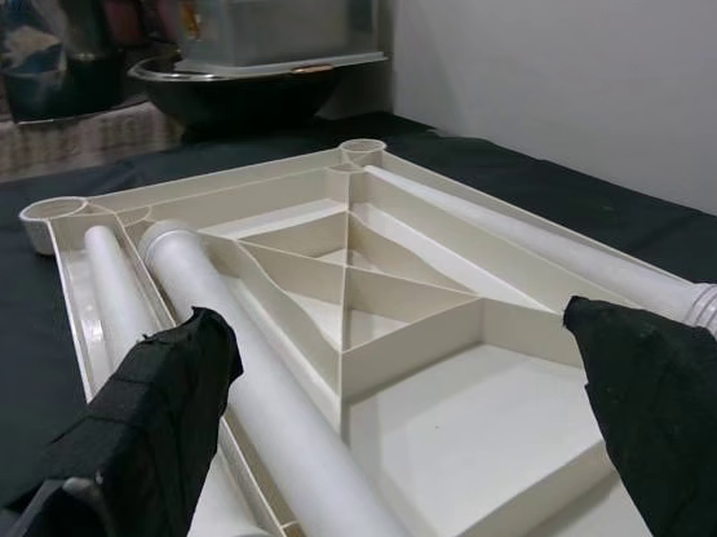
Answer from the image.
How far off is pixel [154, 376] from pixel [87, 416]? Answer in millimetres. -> 9 mm.
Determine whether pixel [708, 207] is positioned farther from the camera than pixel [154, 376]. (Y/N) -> Y.
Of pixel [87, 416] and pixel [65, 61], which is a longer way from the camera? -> Pixel [65, 61].
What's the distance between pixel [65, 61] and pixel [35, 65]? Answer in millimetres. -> 48 mm.
